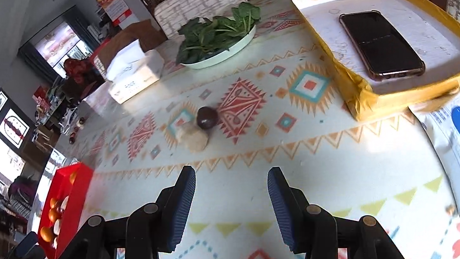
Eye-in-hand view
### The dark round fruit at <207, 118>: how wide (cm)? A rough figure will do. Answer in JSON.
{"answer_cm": 3}

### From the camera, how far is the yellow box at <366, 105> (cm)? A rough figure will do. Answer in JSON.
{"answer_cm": 13}

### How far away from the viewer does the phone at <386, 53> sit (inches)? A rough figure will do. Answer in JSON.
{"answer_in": 6}

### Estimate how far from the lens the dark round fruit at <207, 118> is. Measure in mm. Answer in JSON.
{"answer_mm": 228}

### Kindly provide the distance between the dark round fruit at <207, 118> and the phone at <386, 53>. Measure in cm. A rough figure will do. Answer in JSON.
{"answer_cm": 23}

